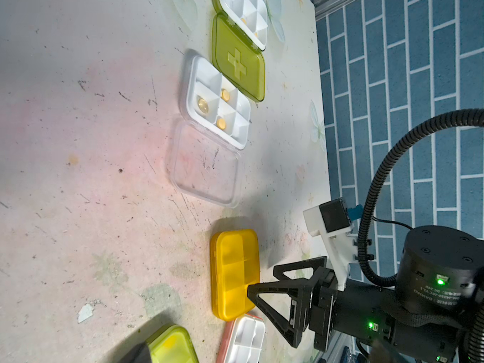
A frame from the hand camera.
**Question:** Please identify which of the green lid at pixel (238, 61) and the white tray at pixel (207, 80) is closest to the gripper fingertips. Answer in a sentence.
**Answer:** The white tray — that one's closer.

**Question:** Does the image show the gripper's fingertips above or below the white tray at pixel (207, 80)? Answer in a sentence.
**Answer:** The gripper's fingertips appear below the white tray at pixel (207, 80) in the image.

